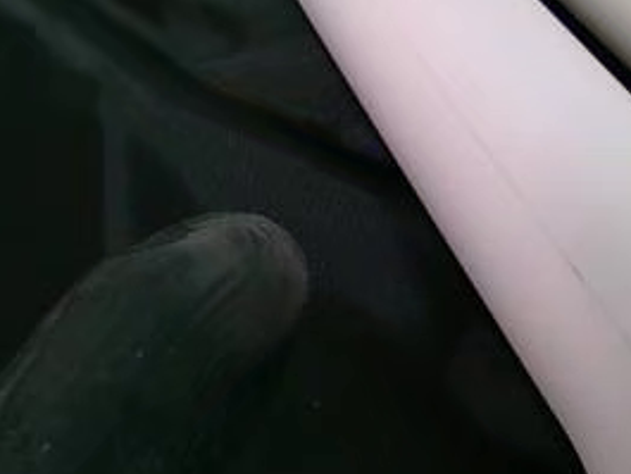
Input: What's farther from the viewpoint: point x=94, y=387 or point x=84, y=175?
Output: point x=84, y=175
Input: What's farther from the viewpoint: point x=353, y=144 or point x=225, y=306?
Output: point x=353, y=144
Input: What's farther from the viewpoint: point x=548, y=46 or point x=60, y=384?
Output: point x=548, y=46
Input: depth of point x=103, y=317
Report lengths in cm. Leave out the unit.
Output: 7.6
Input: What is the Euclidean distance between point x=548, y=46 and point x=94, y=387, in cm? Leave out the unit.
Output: 9.3
